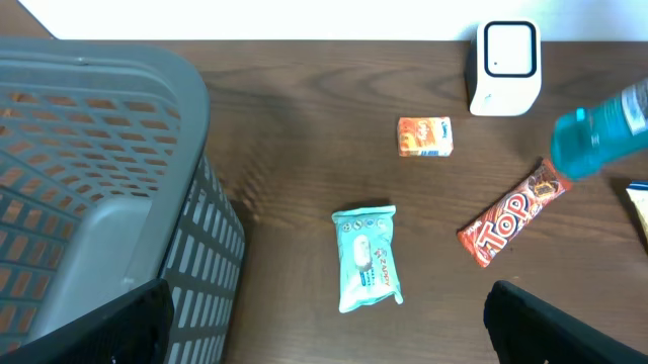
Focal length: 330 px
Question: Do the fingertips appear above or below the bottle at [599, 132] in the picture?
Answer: In the picture, the fingertips are below the bottle at [599, 132].

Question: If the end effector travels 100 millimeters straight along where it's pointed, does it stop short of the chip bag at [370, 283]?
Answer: Yep

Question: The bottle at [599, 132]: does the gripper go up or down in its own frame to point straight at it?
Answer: For pointing at the bottle at [599, 132], the required vertical shift in the gripper frame is down.

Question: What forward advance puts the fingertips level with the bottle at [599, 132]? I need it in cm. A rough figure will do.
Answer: Still 23 centimeters.

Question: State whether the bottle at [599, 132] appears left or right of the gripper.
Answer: Confirmed: right.

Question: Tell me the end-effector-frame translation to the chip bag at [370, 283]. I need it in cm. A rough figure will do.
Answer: Move 5 centimeters right, 21 centimeters down and 23 centimeters forward.

